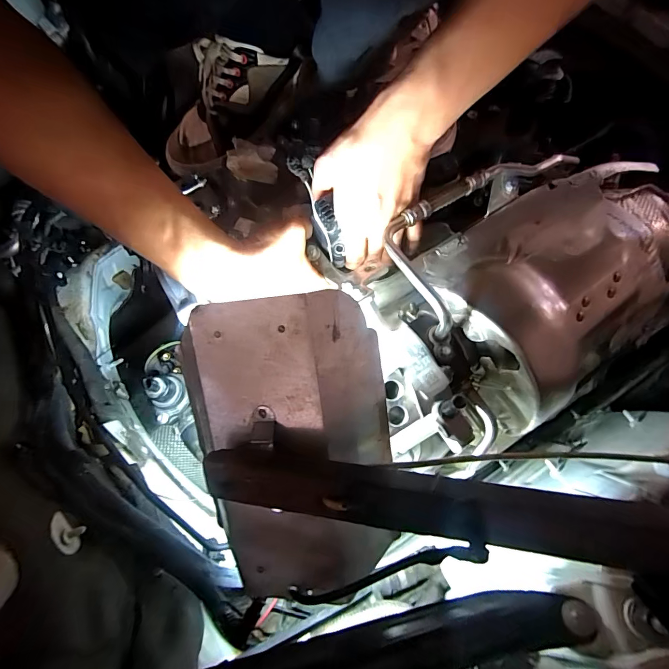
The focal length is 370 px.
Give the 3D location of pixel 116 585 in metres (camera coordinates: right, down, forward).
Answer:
(-0.187, 0.215, 0.316)

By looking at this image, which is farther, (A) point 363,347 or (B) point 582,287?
(B) point 582,287

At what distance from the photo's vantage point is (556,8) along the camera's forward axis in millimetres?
197

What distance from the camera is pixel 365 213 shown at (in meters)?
0.315

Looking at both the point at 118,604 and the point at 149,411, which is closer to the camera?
the point at 118,604

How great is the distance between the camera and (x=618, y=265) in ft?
1.066

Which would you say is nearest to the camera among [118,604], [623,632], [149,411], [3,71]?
[3,71]

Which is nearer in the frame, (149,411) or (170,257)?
(170,257)

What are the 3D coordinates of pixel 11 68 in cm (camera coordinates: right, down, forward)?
(-18.6, -15.3, 21.2)

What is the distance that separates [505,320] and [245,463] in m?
0.214

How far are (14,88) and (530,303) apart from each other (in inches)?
14.41

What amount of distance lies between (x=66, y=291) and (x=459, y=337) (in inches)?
22.24

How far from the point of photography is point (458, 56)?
0.727 ft

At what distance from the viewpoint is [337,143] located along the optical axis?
0.974ft

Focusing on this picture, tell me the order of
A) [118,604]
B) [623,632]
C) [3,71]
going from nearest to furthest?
[3,71]
[623,632]
[118,604]

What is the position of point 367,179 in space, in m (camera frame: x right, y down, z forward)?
(0.026, -0.126, 0.299)

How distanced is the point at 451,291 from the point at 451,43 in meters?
0.163

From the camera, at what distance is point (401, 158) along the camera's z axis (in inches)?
11.14

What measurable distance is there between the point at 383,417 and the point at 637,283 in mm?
265

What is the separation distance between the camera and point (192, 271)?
0.296 m

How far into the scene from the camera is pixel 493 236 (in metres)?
0.337

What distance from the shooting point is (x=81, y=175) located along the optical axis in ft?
0.771

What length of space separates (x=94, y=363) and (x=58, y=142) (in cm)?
34.8
